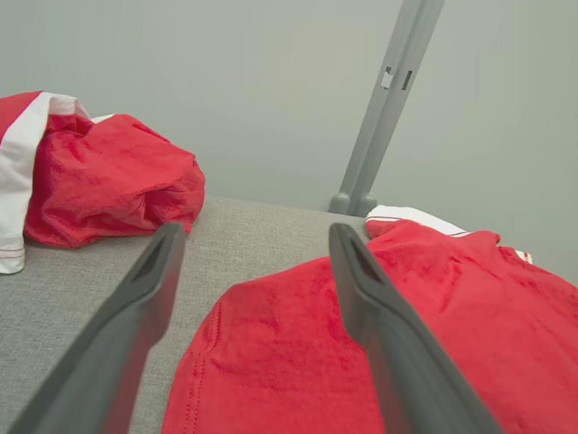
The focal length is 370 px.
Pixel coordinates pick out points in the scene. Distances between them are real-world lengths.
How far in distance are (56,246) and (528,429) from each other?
13.65 inches

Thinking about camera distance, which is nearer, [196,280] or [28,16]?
[196,280]

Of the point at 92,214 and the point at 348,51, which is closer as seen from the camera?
the point at 92,214

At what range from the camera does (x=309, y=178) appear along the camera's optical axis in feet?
2.56

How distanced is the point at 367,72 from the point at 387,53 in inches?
1.75

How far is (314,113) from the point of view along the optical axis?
2.289 feet

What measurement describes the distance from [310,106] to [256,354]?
0.55 meters

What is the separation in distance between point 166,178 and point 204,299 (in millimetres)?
103

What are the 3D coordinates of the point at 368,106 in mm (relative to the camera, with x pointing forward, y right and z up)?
(711, 148, 210)

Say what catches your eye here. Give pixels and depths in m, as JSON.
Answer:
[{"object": "red hem", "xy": [192, 396], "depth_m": 0.198}]

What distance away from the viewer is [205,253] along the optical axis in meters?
0.31

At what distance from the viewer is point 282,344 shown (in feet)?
0.77

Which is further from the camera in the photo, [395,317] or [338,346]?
[338,346]

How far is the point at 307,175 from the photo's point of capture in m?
0.78

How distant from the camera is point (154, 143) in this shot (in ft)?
1.02

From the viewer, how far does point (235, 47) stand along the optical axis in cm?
59.8

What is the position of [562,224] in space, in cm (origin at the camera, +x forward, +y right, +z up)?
(91.9, 64.1, -1.7)

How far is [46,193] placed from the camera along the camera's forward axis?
0.26 metres
